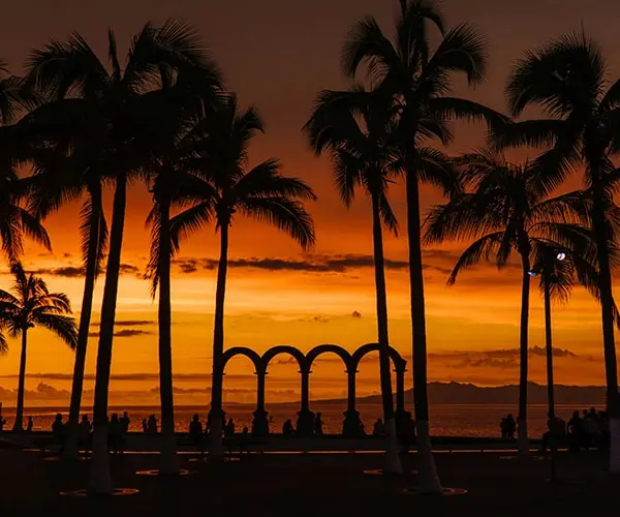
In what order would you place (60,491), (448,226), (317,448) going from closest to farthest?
(60,491) → (448,226) → (317,448)

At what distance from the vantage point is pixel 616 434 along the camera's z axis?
2781 centimetres

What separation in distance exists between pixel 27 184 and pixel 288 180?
8.52m

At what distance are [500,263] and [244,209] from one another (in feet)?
32.5

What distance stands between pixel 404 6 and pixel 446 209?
8.15 meters

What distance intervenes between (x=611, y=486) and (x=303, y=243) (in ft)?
46.1

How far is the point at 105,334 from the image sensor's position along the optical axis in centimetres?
2261

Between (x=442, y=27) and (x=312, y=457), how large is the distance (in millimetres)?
16354

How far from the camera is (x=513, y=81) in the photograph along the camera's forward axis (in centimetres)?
2891

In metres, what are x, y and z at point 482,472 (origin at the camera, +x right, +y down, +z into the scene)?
(4.84, 6.00, 28.31)

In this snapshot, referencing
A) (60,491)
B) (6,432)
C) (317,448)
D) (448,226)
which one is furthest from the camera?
(6,432)

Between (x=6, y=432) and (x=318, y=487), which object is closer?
(x=318, y=487)

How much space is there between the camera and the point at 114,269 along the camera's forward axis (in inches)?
908

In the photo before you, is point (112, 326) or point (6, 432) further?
point (6, 432)

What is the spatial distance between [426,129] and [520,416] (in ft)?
39.3

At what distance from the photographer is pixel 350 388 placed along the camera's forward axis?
45.2m

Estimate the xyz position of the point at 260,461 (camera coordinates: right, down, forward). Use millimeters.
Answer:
(-1590, 6577, 32594)

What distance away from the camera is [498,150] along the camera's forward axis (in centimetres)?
2903

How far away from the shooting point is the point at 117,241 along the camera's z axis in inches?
906

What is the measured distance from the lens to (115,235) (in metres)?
23.1

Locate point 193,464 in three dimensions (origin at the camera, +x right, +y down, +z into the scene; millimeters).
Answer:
(-3554, 6303, 30766)

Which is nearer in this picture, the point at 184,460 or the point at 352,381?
the point at 184,460

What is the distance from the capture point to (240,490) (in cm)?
2241
